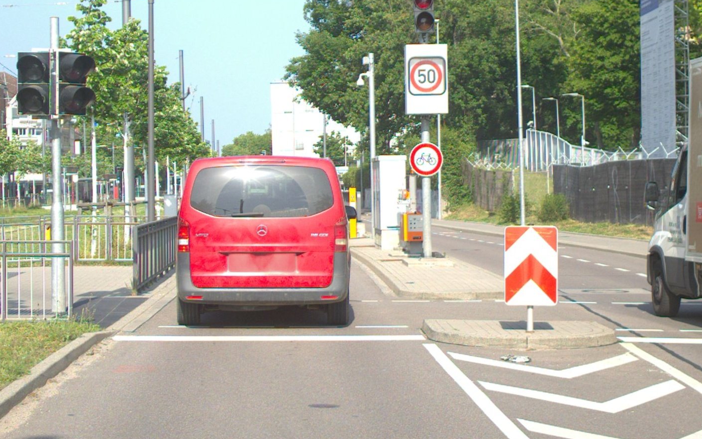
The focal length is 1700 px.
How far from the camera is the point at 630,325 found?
19.4 m

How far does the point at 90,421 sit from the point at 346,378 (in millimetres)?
3198

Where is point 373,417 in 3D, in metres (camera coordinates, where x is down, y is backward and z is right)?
(1.31, -11.33, 0.15)

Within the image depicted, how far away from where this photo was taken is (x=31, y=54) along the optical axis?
19.9 m

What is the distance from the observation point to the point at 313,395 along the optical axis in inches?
493

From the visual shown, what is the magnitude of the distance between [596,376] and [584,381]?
44 centimetres

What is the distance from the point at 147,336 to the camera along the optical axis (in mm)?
17349

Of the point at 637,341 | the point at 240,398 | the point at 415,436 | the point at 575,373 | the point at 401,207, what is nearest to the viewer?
the point at 415,436

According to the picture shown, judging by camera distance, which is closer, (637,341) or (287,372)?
(287,372)

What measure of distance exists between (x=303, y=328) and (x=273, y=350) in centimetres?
236

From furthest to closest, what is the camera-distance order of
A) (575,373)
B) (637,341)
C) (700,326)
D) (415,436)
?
(700,326)
(637,341)
(575,373)
(415,436)

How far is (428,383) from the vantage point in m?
13.3

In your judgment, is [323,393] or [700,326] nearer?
[323,393]

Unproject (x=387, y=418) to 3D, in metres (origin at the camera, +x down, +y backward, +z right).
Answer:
(1.31, -11.29, 0.24)

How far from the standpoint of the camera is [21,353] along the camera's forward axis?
14.7 metres

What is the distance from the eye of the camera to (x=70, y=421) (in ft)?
36.0

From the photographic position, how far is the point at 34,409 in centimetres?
1151

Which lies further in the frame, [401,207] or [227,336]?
[401,207]

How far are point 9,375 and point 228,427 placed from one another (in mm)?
2500

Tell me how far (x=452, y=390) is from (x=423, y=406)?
971 mm

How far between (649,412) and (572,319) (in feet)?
27.2

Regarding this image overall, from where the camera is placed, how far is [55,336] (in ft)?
53.4

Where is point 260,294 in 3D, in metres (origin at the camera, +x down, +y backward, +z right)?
(0.76, -17.36, -0.92)
